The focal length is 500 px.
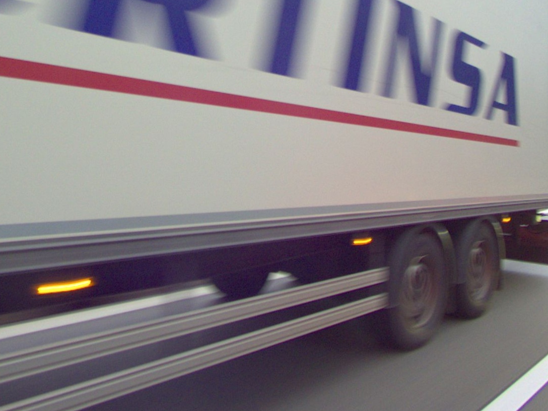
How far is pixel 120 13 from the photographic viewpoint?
2.09m

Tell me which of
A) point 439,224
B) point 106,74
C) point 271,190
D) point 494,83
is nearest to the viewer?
point 106,74

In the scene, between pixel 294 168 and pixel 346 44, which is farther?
pixel 346 44

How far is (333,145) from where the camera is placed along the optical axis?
338cm

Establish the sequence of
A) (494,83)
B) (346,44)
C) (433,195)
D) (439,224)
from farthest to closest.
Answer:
(494,83)
(439,224)
(433,195)
(346,44)

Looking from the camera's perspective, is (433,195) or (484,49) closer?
(433,195)

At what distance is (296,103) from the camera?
10.1 ft

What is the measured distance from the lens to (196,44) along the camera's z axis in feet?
7.99

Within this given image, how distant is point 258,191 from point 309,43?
966 mm

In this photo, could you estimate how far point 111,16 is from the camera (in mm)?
2068

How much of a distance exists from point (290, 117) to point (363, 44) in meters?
0.94

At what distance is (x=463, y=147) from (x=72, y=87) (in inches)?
154

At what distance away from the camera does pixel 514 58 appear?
5803 mm

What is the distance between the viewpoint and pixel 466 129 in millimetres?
4921

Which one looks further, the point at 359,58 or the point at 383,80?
the point at 383,80

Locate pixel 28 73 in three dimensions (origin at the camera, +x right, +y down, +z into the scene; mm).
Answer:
(-945, -488, 1800)

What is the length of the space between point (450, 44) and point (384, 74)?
1.19 m

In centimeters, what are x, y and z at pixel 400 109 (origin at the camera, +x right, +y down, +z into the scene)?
(96, -72, 397)

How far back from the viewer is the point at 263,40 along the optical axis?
2808 mm

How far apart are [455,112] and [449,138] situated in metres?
0.24

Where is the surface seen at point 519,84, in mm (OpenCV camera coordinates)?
(2706, -1312, 5916)

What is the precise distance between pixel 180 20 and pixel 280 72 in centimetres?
78

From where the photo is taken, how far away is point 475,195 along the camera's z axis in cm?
512
